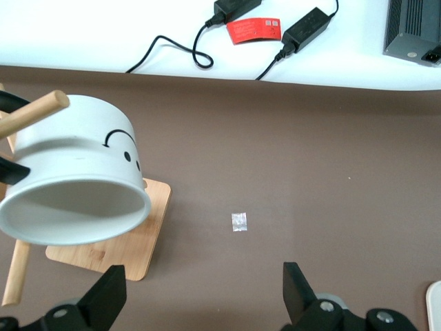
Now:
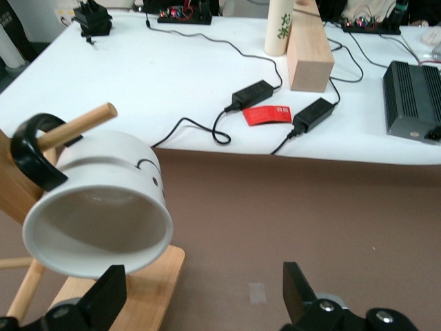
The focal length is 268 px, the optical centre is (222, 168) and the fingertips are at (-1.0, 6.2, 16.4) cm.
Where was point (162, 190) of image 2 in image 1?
[136, 161]
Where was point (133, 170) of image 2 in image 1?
[101, 151]
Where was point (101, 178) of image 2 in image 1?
[67, 169]
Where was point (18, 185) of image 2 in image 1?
out of view
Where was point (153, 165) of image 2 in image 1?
[124, 134]
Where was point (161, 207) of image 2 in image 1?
[136, 189]
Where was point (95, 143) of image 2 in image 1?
[55, 119]
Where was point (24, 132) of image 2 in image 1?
out of view
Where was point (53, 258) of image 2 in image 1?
[36, 234]
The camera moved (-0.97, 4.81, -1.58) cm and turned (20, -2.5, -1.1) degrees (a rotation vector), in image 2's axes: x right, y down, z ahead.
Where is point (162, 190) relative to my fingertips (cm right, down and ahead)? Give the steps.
In image 1: (136, 161)
Lens distortion: small
With the camera's turn undone = (136, 161) rotated by (-20, 2.5, 1.1) degrees = (144, 255)
Shift in y = 255 − 190 = 65 px
Pixels from centre = 255 − 168 = 87 px
Depth = (focal length × move down − pixels from centre × move ahead) / shift = (268 × 4.81 − 87 × (-1.58)) / 65 = (1289.08 − (-137.46)) / 65 = 1426.54 / 65 = 21.9 cm
Right of the camera = (x − centre x) × depth / focal length = (162 − 222) × 21.9 / 268 = -4.9 cm
Down from the camera = (y − centre y) × depth / focal length = (190 − 168) × 21.9 / 268 = 1.8 cm
From the fingertips = (right, down, depth) − fingertips = (-4.9, 1.8, 21.9) − (-1.0, 6.2, 16.4) = (-3.9, -4.4, 5.5) cm
Between the fingers? no
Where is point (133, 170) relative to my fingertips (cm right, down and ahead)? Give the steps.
In image 1: (101, 151)
Lens distortion: small
With the camera's turn undone = (101, 151) rotated by (-20, 2.5, 1.1) degrees = (110, 244)
Shift in y = 244 − 170 = 74 px
Pixels from centre = 244 − 168 = 76 px
Depth = (focal length × move down − pixels from centre × move ahead) / shift = (268 × 4.81 − 76 × (-1.58)) / 74 = (1289.08 − (-120.08)) / 74 = 1409.16 / 74 = 19.0 cm
Right of the camera = (x − centre x) × depth / focal length = (133 − 222) × 19.0 / 268 = -6.3 cm
Down from the camera = (y − centre y) × depth / focal length = (170 − 168) × 19.0 / 268 = 0.1 cm
From the fingertips = (right, down, depth) − fingertips = (-6.3, 0.1, 19.0) − (-1.0, 6.2, 16.4) = (-5.3, -6.1, 2.6) cm
Between the fingers? no
